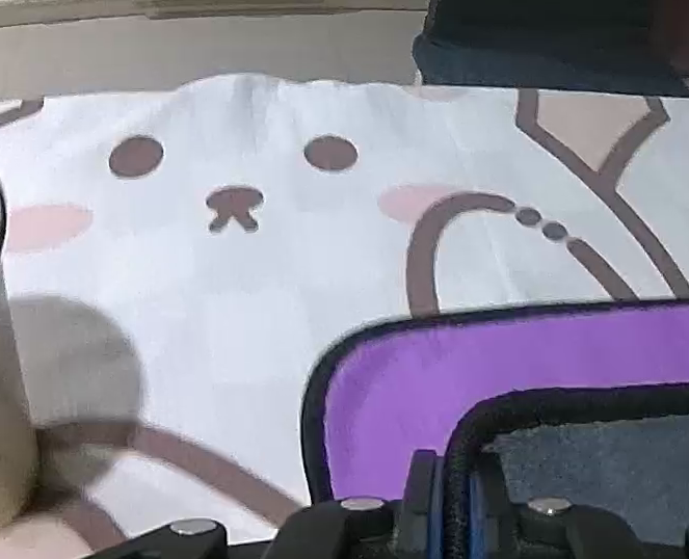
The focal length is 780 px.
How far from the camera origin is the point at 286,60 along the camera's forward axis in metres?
1.760

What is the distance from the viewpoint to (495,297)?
1.004 ft

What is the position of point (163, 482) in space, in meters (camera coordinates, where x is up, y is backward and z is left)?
(-0.064, -0.241, 0.059)

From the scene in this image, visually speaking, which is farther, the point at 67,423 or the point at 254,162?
the point at 254,162

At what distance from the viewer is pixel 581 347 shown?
0.942 feet

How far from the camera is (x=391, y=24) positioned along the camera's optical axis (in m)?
1.909

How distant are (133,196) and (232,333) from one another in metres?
0.086

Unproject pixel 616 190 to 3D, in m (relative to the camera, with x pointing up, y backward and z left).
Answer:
(0.044, -0.362, -0.132)

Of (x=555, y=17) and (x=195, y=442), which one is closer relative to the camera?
(x=195, y=442)

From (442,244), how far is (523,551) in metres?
0.232

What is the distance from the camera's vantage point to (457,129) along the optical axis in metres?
0.379

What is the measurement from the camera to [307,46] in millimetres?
1805

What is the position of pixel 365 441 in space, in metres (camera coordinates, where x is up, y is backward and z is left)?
(-0.053, -0.253, -0.006)

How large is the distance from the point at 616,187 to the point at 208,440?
23.2 cm

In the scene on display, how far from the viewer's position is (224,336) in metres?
0.282

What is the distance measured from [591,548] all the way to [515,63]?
1.022m

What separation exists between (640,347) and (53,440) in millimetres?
221

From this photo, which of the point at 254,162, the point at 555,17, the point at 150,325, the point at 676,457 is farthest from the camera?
the point at 555,17

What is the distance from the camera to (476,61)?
1.030m

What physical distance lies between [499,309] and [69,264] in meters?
0.171

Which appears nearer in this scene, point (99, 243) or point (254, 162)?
point (99, 243)

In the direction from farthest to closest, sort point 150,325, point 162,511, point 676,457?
point 150,325
point 162,511
point 676,457

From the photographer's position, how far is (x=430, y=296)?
303mm
